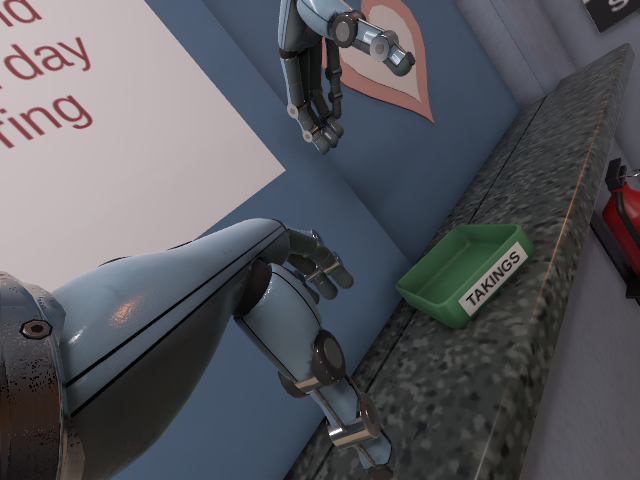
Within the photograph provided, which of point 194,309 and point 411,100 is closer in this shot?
point 194,309

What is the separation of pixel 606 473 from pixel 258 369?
0.738m

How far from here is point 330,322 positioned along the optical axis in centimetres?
35.2

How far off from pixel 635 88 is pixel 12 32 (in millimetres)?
1434

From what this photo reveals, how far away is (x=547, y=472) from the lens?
44.6 centimetres

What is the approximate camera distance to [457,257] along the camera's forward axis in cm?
40.3

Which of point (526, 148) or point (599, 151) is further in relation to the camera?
point (526, 148)

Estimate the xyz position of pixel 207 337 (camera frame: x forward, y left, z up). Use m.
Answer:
(0.070, 0.029, -0.025)

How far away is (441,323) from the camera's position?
0.325 meters

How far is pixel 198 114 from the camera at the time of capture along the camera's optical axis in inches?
12.76

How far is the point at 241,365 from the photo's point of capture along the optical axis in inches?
11.59

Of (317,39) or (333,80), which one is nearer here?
(317,39)

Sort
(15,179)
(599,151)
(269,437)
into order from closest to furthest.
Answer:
(15,179) → (269,437) → (599,151)

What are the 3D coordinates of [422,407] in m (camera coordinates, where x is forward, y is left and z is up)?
(0.255, -0.098, -0.160)

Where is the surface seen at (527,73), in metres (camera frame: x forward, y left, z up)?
(0.732, -0.568, 0.456)

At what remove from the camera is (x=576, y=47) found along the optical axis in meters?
0.858

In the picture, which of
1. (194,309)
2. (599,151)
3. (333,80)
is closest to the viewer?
(194,309)

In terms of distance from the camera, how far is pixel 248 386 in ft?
0.964

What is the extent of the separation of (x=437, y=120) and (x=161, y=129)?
0.544m

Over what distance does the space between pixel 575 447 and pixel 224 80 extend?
2.797 feet

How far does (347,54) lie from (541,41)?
724 millimetres

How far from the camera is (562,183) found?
382mm

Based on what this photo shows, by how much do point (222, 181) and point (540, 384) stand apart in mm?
378
